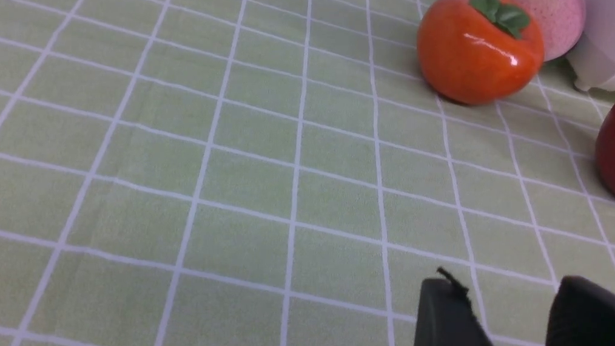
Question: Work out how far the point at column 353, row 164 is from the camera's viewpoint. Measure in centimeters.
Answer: 30.1 centimeters

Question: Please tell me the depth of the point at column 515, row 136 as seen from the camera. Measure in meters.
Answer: 0.372 meters

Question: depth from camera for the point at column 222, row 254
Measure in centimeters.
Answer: 23.3 centimeters

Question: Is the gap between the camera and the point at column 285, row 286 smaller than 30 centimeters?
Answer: yep

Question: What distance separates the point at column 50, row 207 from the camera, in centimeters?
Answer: 22.2 centimeters

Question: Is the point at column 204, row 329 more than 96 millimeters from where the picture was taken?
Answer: yep

